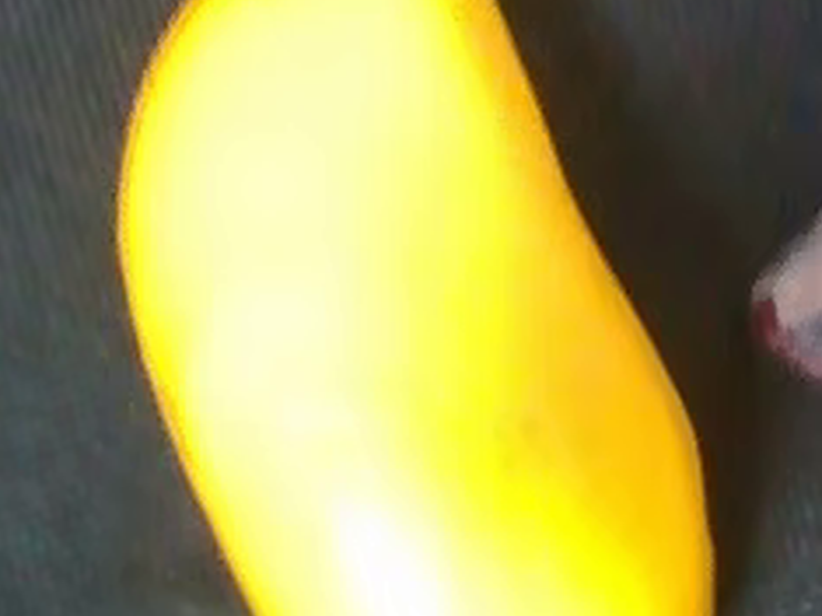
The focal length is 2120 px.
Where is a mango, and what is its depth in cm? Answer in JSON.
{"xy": [421, 411], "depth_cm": 24.2}
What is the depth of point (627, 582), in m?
0.249
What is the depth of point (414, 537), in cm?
24.4
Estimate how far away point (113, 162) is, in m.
0.290
